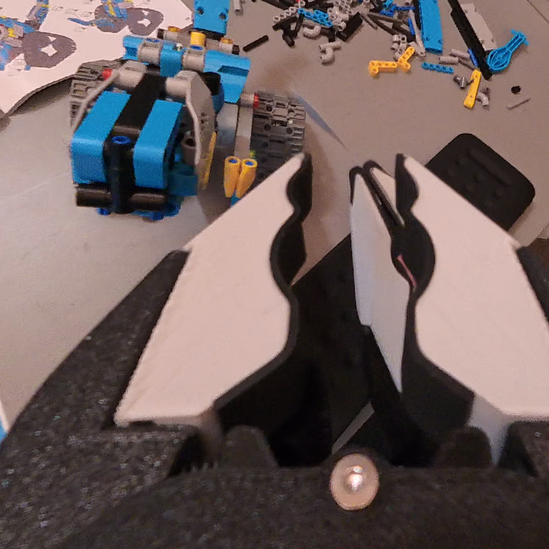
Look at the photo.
Let me know whether the surface at x=365, y=323 is farther from the camera than 0.3 m.
Answer:
No.
Judging from the image, how far is the surface at x=386, y=95 from the surface at x=384, y=531 (meters)?
Answer:
About 0.441 m.
Which object, the surface at x=384, y=531 or the surface at x=16, y=425, has more distance to the camera?
Answer:
The surface at x=16, y=425 is further.
What's the camera depth reading for the surface at x=335, y=406 (meters)?
Answer:
Maybe 0.325 m.
Give me the range from the camera to the surface at x=386, y=95. Report lengths in meters.
Answer:
Maybe 0.421 m.
Give me the depth of the surface at x=151, y=493. Report lengths in meters.
Answer:
Maybe 0.059 m.
what is distance of the surface at x=171, y=396 to the camera
Report lengths in meters.
Answer:
About 0.073 m from the camera.
Can you measure the surface at x=171, y=396 to the surface at x=365, y=323 (meters)?
Answer:
The distance is about 0.124 m.
